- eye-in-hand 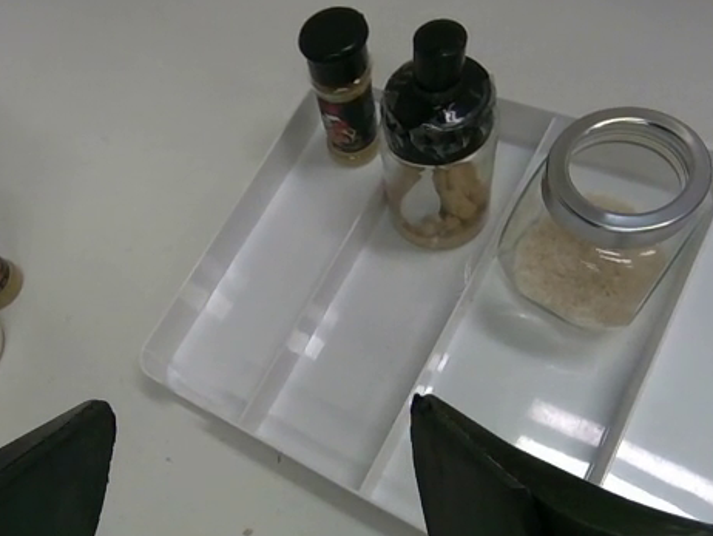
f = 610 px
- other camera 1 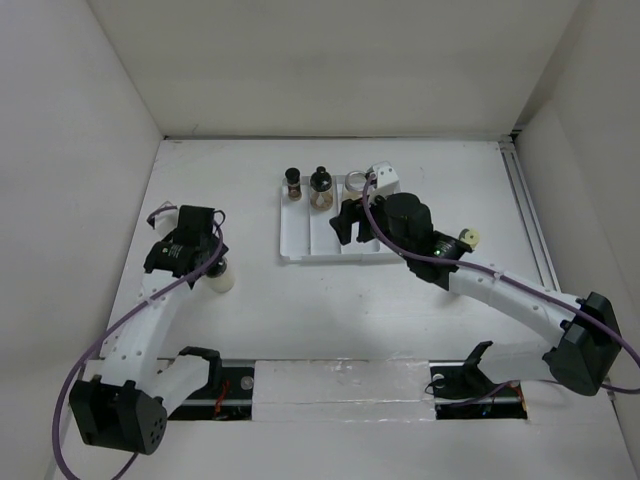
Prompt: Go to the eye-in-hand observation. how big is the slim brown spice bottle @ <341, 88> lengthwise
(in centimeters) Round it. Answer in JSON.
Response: {"result_cm": 10}

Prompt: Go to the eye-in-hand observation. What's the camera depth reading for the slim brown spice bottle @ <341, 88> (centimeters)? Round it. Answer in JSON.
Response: {"result_cm": 37}

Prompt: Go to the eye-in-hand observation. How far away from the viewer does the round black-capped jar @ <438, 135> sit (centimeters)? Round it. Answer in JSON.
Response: {"result_cm": 30}

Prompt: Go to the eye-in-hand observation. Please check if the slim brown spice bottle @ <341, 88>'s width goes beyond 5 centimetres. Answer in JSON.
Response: {"result": false}

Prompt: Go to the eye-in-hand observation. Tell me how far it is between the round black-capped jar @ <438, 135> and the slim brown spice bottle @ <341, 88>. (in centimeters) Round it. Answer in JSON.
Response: {"result_cm": 9}

